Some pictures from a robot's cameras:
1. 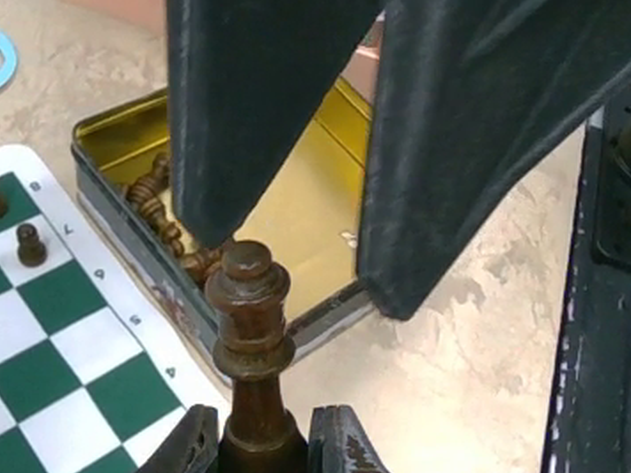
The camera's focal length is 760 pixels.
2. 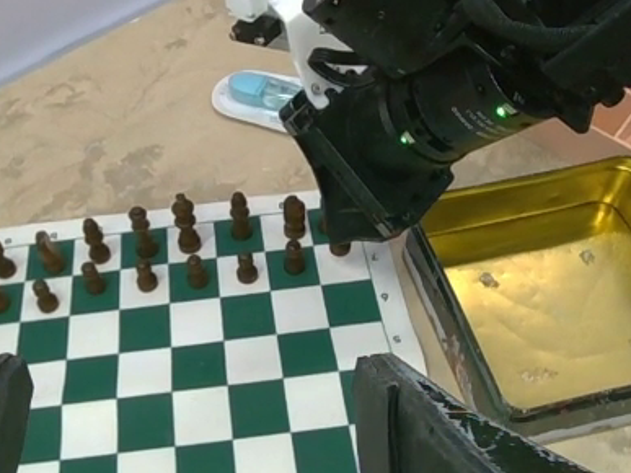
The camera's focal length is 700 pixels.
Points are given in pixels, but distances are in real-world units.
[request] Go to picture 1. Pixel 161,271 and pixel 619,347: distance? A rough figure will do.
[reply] 11 inches.
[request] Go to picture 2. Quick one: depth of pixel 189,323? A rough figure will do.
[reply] 19 inches.
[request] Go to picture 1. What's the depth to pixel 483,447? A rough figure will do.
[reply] 16 inches.
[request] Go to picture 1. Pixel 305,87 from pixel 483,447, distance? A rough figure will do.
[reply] 13 inches.
